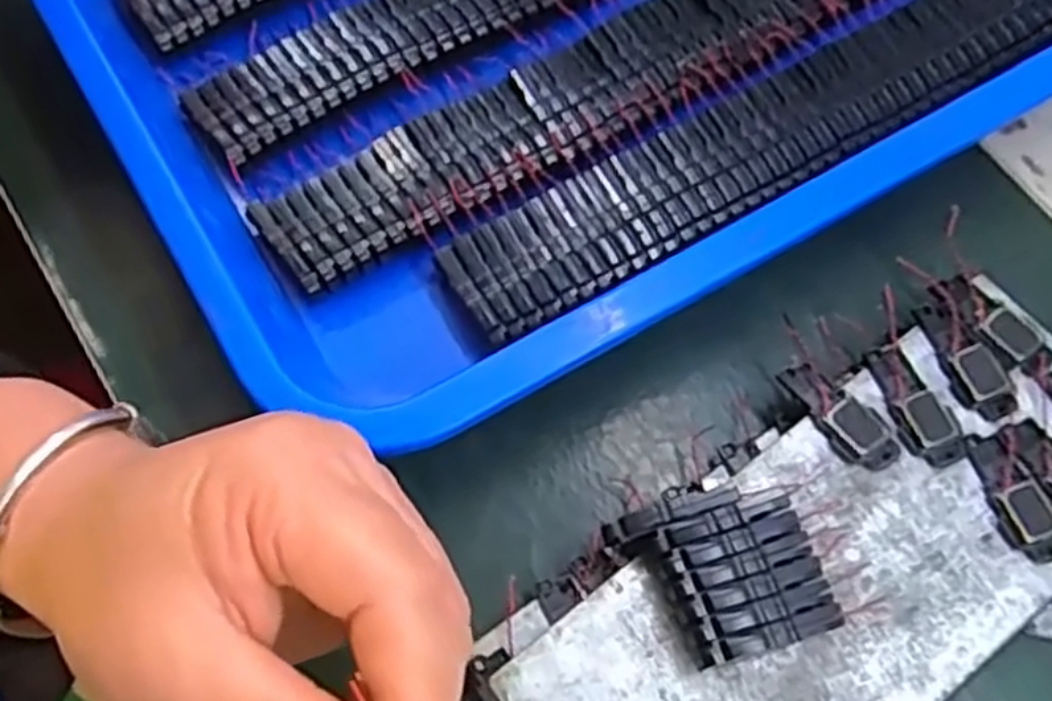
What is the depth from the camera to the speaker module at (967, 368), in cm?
28.9
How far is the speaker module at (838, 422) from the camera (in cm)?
28.5
